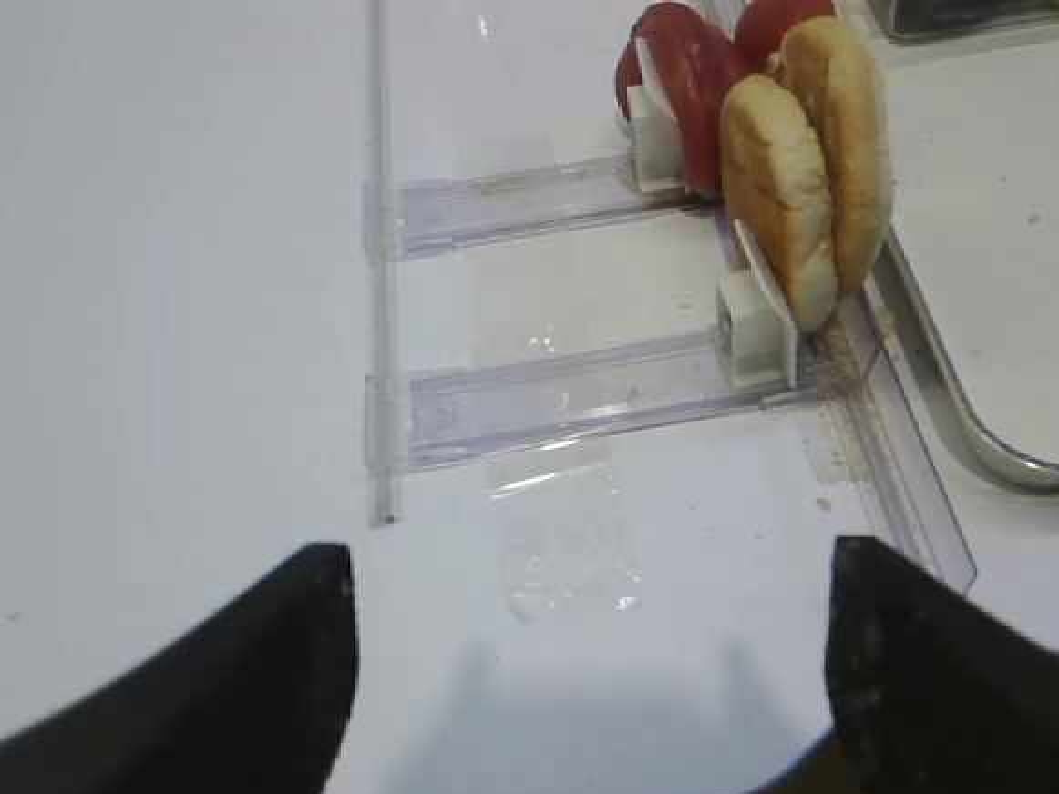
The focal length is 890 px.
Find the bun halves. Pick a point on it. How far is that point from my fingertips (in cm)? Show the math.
Where the fingertips would meet: at (593, 600), depth: about 12.1 cm
Bun halves: at (802, 164), depth: about 26.6 cm
Forward = object depth - fingertip depth = 26.6 - 12.1 = 14.5 cm
Right of the fingertips: about 6.4 cm
Down from the fingertips: about -9.6 cm
Total distance = sqrt(forward^2 + right^2 + down^2) = sqrt(14.5^2 + 6.4^2 + (-9.6)^2) = 18.5 cm
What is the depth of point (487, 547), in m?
0.297
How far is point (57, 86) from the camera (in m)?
0.455
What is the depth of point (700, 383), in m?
0.325
